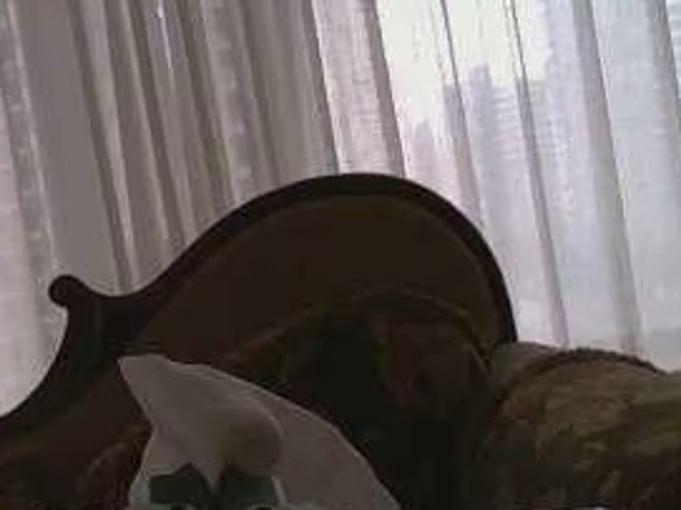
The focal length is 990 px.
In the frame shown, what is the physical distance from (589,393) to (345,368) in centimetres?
36.1

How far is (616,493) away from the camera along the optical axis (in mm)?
1068

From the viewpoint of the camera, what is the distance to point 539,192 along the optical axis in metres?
2.458

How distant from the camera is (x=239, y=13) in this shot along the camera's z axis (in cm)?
236.6

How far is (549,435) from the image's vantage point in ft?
4.265

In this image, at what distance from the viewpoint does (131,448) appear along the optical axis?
1508mm

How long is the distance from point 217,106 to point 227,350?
85.0 centimetres

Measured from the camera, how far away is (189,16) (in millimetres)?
2339

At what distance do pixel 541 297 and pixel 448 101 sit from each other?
51.8 cm

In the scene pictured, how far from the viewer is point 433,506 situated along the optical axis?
4.901ft

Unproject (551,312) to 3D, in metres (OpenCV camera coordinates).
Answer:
(0.491, 0.138, 2.466)

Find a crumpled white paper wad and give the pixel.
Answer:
(219, 430)

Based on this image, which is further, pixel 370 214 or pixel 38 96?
pixel 38 96

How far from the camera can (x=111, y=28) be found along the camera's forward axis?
2.310 metres

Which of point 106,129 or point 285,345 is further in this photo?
point 106,129

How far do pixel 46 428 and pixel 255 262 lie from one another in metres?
0.481

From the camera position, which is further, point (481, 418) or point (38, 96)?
point (38, 96)

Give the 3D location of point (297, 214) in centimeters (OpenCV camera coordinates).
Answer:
(-7.9, -7.2, 177.4)
